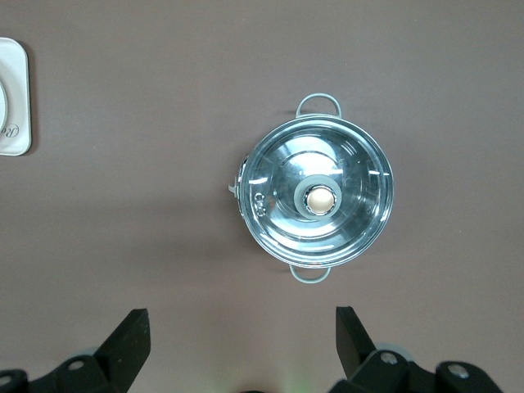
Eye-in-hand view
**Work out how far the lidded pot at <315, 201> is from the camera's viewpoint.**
44.4 centimetres

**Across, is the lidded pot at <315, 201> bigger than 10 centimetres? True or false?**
true

